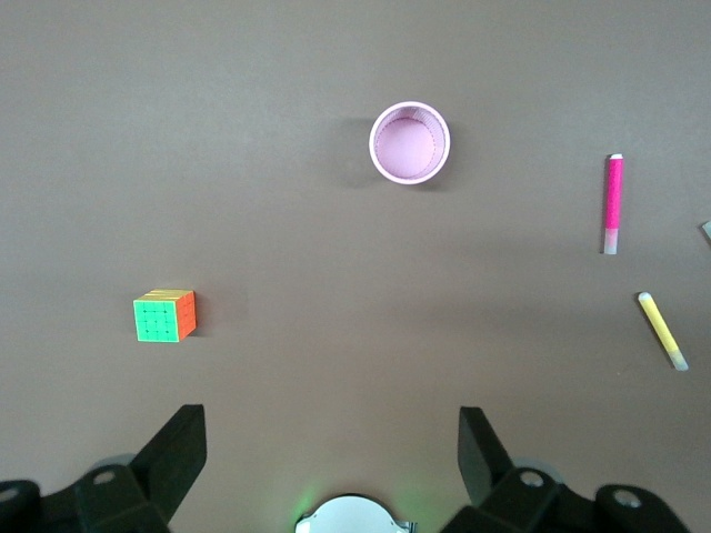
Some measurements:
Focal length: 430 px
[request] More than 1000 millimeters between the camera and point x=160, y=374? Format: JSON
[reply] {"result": false}
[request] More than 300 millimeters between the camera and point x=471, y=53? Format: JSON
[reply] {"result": true}
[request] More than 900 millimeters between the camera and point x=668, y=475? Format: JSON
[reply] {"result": false}
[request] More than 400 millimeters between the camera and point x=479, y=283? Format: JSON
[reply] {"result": true}
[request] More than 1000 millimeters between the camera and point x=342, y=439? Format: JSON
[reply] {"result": false}
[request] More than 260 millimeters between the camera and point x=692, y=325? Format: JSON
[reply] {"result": true}
